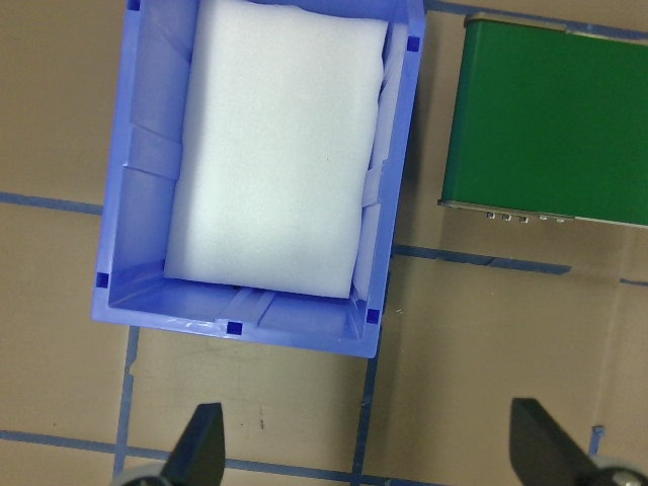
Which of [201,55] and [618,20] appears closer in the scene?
[201,55]

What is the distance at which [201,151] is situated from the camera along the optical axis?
1.391 ft

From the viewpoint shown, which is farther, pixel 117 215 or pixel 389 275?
pixel 389 275

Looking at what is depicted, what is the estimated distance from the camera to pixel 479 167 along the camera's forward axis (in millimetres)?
390

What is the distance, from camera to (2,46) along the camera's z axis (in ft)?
1.48

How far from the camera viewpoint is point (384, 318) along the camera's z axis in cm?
46.9

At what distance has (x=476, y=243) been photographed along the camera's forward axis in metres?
0.47

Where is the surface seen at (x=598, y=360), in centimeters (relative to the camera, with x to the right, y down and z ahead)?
(27.4, 11.9, 47.3)

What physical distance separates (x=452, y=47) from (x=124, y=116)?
31.0cm

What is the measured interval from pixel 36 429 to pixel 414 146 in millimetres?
475

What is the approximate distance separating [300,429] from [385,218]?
26.2 cm

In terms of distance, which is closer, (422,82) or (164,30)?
(164,30)

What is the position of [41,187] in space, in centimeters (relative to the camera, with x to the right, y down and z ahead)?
(-28.2, -5.5, 45.9)

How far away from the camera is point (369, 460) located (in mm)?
477

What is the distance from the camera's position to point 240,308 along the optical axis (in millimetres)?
367

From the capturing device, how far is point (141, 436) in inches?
18.68

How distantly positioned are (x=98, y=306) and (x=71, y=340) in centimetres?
18.1

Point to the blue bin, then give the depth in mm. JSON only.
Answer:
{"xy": [143, 203], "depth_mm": 363}
